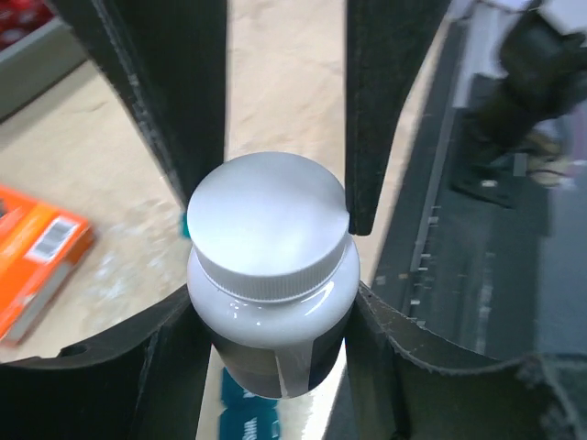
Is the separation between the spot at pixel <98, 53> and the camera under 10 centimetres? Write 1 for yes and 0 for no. 1
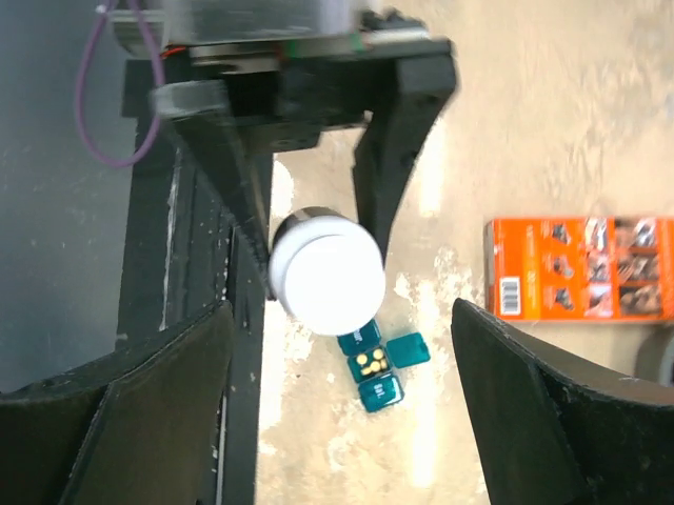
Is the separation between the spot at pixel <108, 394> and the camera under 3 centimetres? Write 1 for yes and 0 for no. 0
